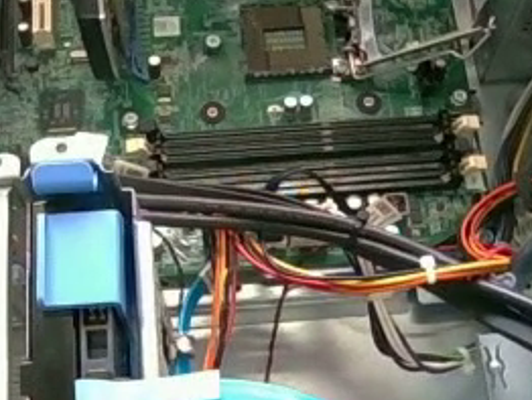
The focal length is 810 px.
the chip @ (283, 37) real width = 1.6 inches
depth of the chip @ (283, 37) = 15.5 inches
